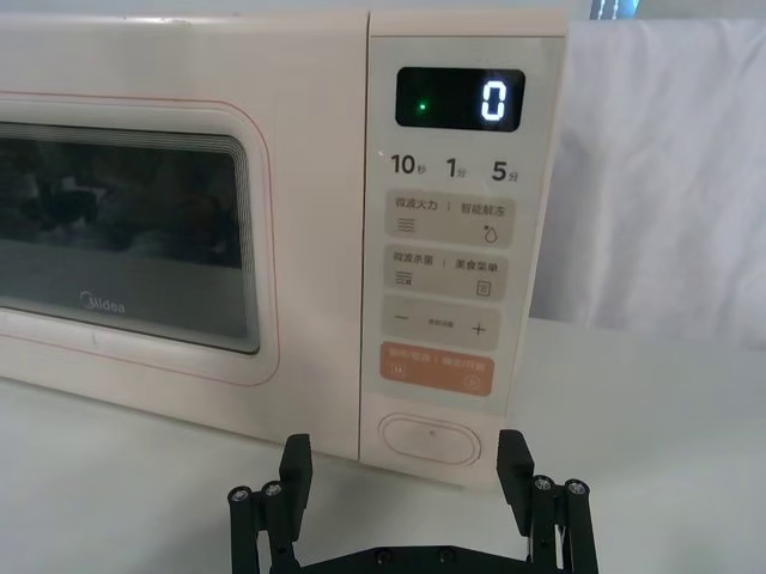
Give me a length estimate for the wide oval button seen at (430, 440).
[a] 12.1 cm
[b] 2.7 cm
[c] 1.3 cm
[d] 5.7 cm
d

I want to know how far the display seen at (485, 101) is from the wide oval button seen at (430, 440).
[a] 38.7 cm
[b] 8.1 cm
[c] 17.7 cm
c

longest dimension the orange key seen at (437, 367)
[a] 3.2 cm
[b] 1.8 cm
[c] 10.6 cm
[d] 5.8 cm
d

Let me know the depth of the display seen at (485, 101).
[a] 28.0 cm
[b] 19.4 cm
b

